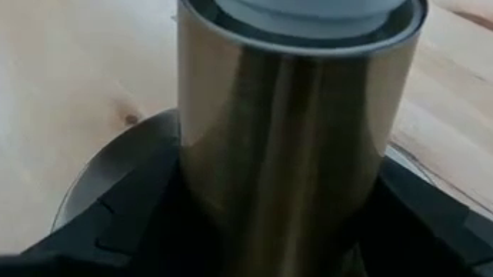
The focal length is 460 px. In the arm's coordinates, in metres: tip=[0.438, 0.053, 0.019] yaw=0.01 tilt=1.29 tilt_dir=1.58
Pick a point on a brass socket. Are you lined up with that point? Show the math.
Brass socket: at (292, 112)
Going straight down, the gripper lands at: (266, 240)
Error right in the picture ~ -0.002 m
Error up in the picture ~ -0.028 m (measured in the arm's xy plane; from this camera angle, the point appears above the landing spot)
Picture right, in the arm's axes = (cos(yaw), sin(yaw)) = (cos(0.01), sin(0.01)) = (1.000, 0.010)
Picture up, in the arm's axes = (-sin(yaw), cos(yaw)) = (-0.010, 1.000)
Move = error right * picture right + error up * picture up = -0.002 * (1.000, 0.010) + (-0.028) * (-0.010, 1.000) = (-0.002, -0.028) m
Target = tip + move = (0.438, 0.053) + (-0.002, -0.028) = (0.436, 0.025) m
Distance to move = sqrt((-0.002)**2 + (-0.028)**2) = 0.028 m
Lined up (within 0.02 m)? 0.028 >= 0.02, so no
